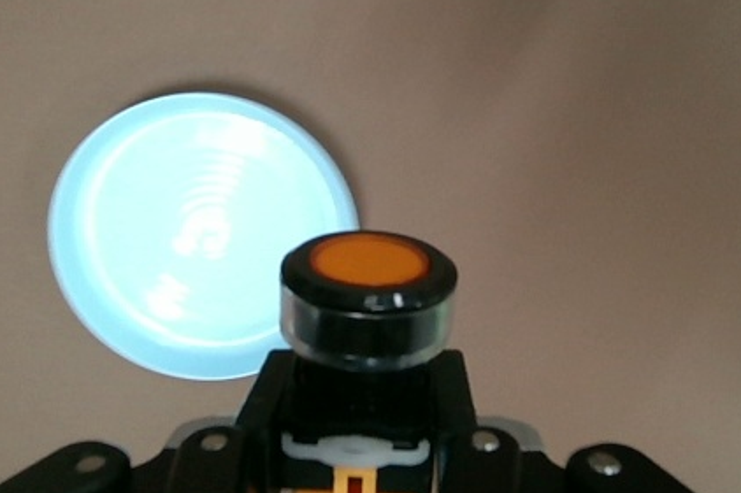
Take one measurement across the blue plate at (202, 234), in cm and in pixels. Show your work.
Actual span: about 18.2 cm
Edges: (112, 348), (268, 108)
Span in pixels = sqrt((268 - 112)^2 + (348 - 108)^2) = 286 px
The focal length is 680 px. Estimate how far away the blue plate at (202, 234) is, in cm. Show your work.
Distance from the camera = focal length * actual span / span in pixels = 680 * 18.2 / 286 = 43.3 cm
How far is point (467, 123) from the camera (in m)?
0.426
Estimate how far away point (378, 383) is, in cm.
13.2
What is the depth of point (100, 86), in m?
0.409
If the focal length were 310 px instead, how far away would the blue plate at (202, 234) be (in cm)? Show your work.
Distance from the camera = focal length * actual span / span in pixels = 310 * 18.2 / 286 = 19.7 cm
